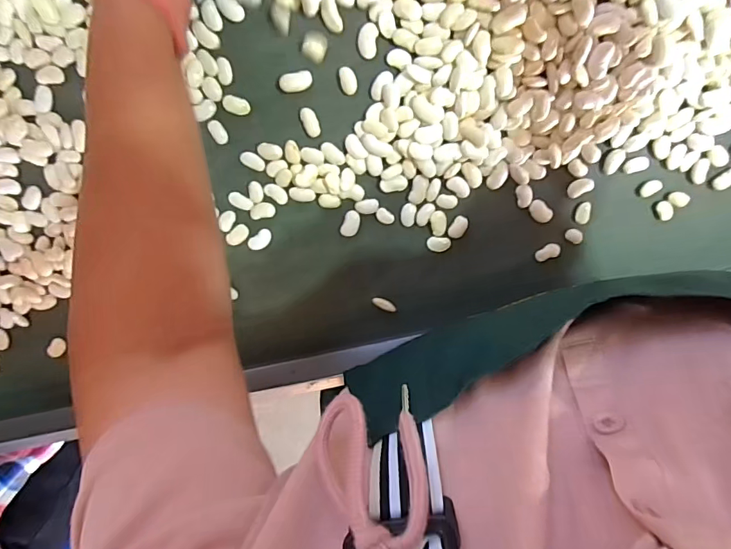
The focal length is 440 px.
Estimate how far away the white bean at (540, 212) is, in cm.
37.7
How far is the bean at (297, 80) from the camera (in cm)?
33.8
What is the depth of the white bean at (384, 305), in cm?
40.4
